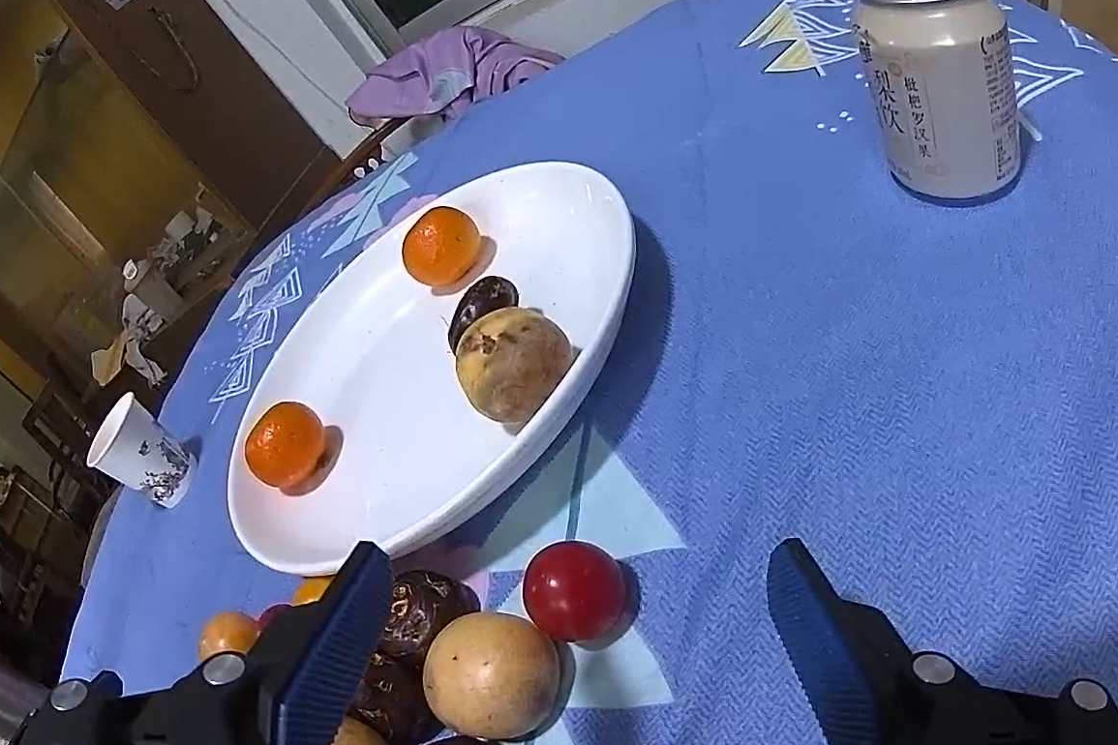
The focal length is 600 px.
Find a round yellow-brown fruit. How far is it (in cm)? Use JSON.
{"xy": [490, 674], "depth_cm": 15.7}
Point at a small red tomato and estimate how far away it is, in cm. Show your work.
Pixel: (575, 590)
Endpoints: (523, 591), (625, 591)
Size in pixels = 625 - 523 = 102 px
Physical size ≈ 3.0 cm
Distance = focal length × physical size / size in pixels = 600 × 3.0 / 102 = 17.6 cm
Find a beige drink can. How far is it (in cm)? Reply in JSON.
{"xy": [943, 82], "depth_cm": 16.5}
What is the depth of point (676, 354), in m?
0.235
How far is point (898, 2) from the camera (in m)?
0.157
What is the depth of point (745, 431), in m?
0.198
